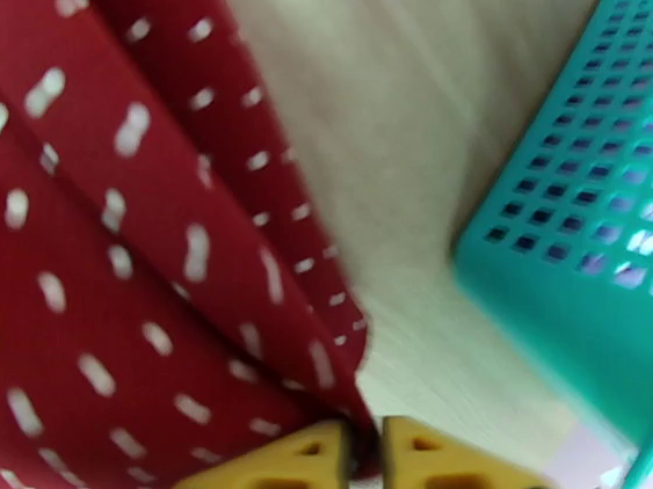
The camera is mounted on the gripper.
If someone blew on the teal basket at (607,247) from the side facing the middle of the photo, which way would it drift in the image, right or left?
Right.
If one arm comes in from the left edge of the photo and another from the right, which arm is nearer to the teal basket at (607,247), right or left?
Right.
